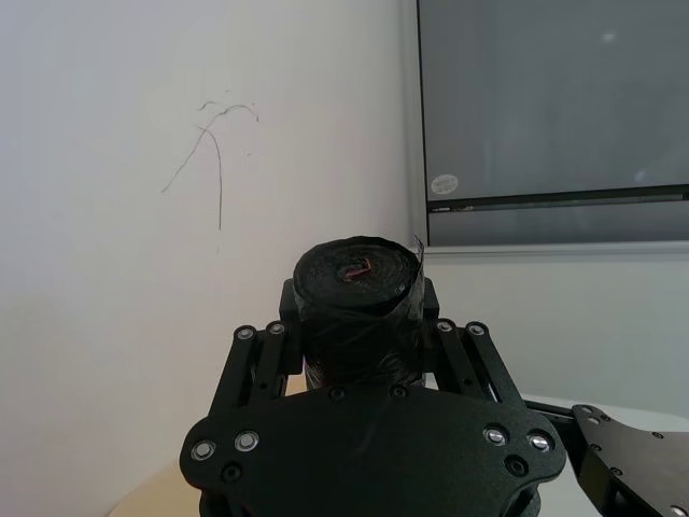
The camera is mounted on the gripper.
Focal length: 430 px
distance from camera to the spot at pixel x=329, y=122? 67.4 centimeters
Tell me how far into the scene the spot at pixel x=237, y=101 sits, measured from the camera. 45.8 centimeters
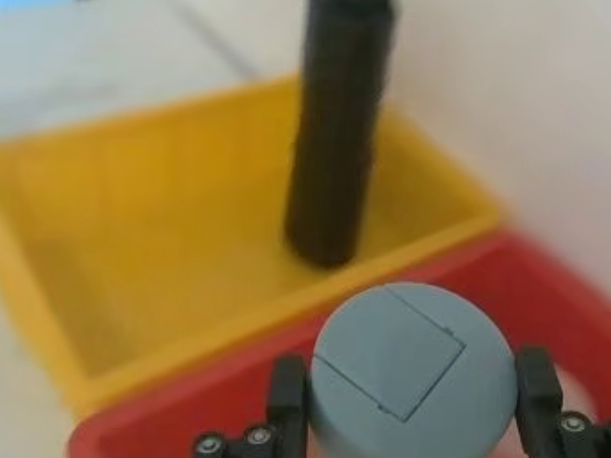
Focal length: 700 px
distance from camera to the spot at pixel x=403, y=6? 41.4 centimeters
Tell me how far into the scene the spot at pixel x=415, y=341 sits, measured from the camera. 16.6 centimeters
